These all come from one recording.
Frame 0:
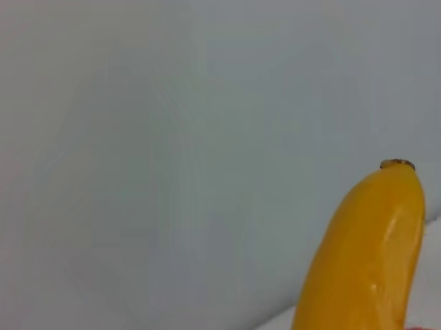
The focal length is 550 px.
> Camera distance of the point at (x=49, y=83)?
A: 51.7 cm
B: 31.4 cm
B
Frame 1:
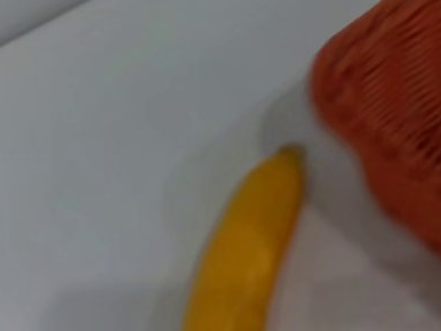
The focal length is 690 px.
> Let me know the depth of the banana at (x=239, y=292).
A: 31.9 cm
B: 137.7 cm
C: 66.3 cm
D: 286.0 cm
A
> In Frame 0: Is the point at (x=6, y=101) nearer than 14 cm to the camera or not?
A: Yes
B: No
B
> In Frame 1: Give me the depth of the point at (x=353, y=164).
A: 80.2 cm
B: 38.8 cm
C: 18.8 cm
B
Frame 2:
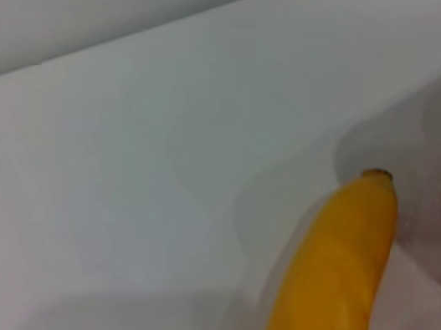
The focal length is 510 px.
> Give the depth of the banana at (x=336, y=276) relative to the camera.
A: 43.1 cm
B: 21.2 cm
B
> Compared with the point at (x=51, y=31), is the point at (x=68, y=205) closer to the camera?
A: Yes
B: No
A
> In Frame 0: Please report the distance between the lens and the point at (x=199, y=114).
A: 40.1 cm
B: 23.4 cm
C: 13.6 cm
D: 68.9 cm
A
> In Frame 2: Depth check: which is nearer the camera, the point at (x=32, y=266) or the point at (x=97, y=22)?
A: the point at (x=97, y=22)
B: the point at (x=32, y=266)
B
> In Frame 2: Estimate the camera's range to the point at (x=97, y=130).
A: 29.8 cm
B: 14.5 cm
A
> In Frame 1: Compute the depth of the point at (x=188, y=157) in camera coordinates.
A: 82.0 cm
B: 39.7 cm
B
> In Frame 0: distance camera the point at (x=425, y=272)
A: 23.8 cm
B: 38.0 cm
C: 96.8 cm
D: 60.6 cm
D
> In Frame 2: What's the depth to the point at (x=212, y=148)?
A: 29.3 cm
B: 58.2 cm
A
